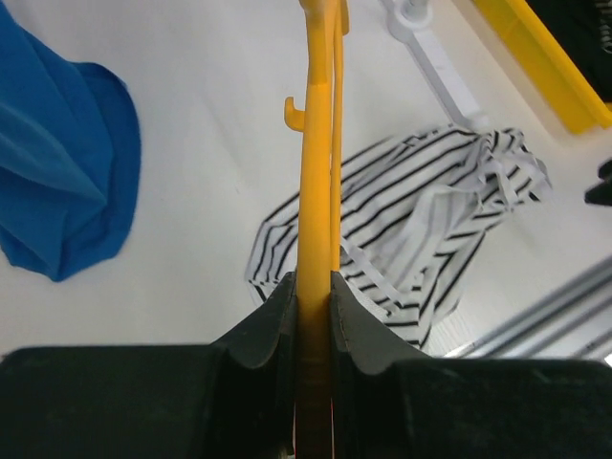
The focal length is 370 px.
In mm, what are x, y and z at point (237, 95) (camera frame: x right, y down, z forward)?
(-93, -172, 473)

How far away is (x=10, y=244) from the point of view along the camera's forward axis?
1.176 feet

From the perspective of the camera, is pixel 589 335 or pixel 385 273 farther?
pixel 589 335

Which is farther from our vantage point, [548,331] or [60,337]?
[548,331]

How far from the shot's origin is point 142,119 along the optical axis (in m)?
0.453

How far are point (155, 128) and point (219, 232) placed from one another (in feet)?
0.507

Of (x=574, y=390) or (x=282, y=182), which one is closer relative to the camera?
(x=574, y=390)

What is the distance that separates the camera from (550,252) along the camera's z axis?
1.500ft

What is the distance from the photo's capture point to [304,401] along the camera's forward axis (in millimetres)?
100

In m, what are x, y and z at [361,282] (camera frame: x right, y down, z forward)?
(0.049, 0.051, 0.362)

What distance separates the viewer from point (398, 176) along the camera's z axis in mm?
409

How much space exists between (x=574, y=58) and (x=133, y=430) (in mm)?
661

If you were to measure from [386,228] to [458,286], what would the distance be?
0.109 metres

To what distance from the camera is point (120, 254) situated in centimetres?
40.8

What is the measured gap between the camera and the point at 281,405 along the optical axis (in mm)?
71

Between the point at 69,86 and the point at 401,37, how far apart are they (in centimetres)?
42.0

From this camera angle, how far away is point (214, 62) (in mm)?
483
